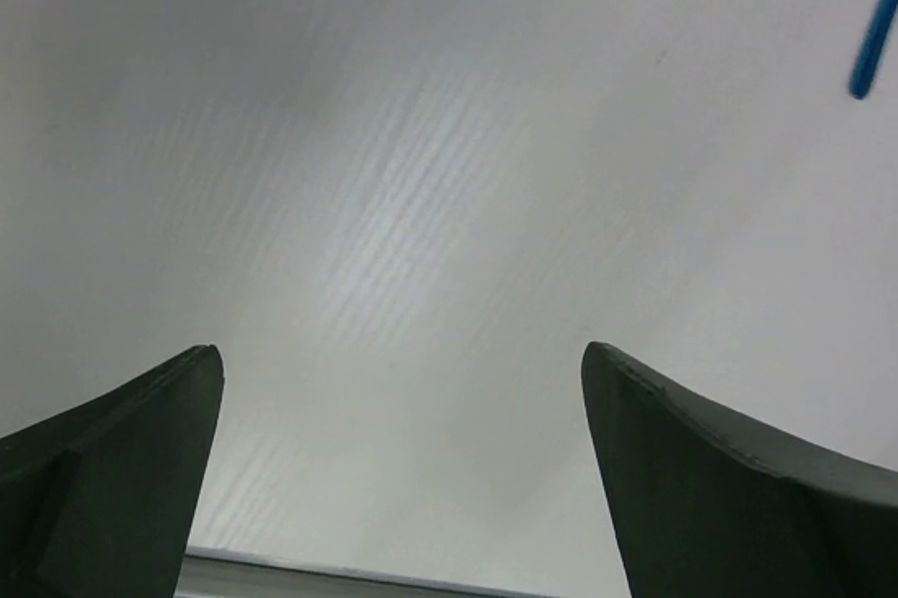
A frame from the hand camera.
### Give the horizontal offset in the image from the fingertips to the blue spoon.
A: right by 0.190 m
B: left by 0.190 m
A

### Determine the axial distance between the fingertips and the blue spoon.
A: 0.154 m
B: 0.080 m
A

